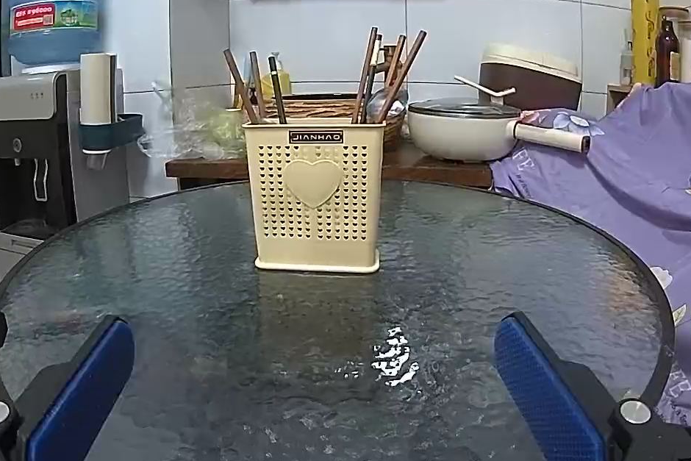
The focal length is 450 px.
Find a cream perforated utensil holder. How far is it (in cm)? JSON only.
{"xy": [314, 173], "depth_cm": 44.9}
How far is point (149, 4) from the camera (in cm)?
109.3
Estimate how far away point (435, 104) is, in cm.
106.4
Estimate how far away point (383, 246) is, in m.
0.55
